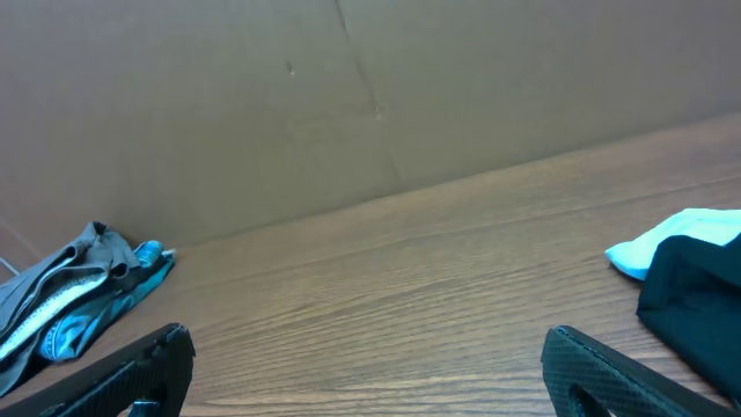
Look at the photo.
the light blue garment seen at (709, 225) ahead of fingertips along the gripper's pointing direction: 221 mm.
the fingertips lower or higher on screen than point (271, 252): Lower.
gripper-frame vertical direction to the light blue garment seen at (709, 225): Down.
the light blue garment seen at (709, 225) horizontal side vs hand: Right.
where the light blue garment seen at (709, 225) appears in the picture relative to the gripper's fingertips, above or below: Above.
